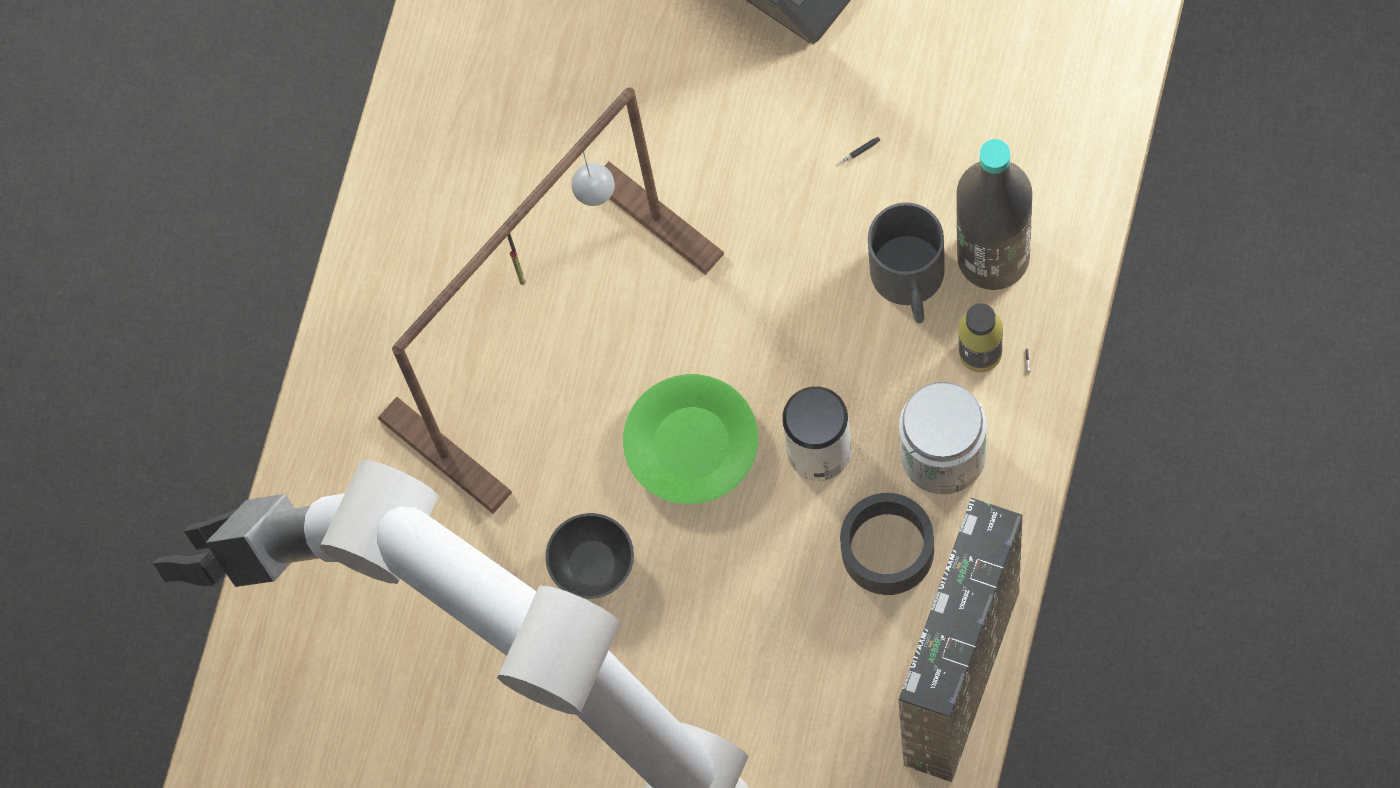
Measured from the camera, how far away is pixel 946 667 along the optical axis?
3766 mm

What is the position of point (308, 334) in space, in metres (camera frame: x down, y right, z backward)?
(-0.062, -0.411, -4.221)

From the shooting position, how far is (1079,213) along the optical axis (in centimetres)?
420.5

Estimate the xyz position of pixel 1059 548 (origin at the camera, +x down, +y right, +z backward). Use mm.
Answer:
(183, 425, -4754)

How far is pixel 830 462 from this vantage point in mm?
4079

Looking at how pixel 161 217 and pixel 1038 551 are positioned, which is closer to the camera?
pixel 1038 551

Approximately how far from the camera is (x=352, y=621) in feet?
13.531

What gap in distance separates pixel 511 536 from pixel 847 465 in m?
0.354

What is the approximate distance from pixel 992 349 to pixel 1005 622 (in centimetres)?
28.1

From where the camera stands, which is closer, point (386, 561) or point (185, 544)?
point (386, 561)

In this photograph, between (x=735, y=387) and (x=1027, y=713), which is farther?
(x=1027, y=713)

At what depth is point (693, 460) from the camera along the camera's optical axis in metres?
4.148

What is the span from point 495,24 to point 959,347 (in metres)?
0.623

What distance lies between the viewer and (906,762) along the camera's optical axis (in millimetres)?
4021

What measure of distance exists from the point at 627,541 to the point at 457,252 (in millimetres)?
376

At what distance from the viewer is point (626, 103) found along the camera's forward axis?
388.5 centimetres

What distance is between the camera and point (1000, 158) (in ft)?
12.823
